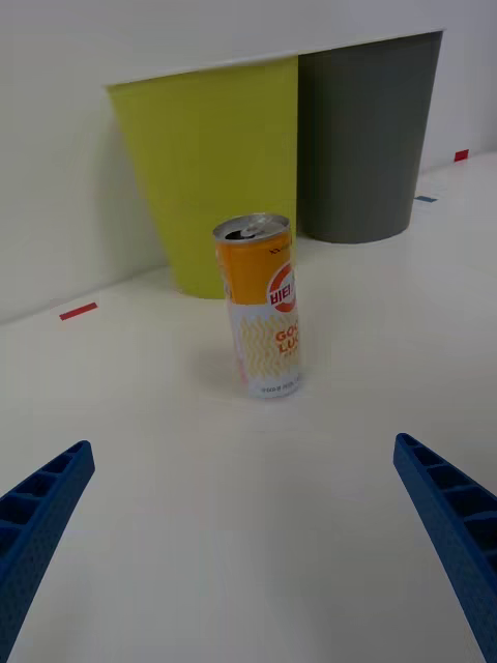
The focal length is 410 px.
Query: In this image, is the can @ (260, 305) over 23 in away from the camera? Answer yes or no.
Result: No
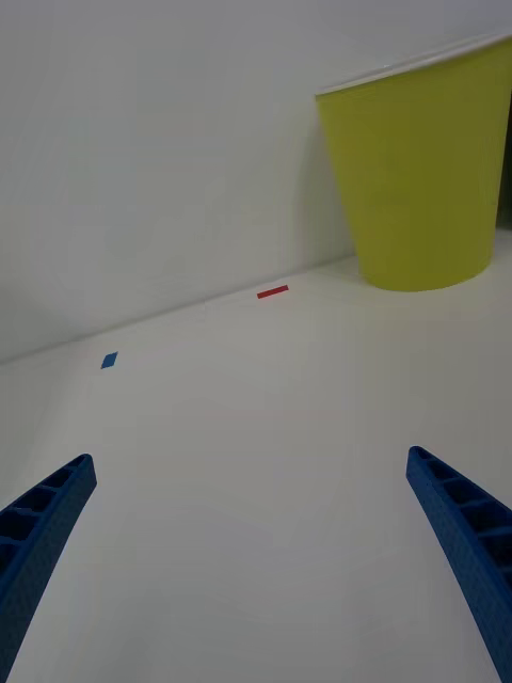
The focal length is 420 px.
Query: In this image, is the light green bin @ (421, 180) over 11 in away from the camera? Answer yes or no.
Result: Yes
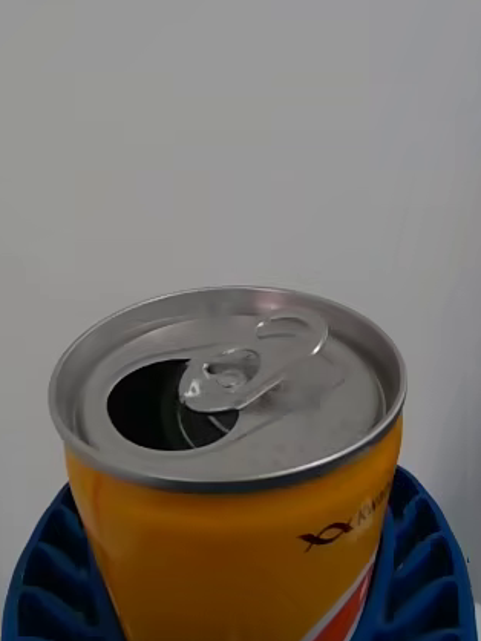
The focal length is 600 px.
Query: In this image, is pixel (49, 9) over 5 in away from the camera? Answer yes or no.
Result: Yes
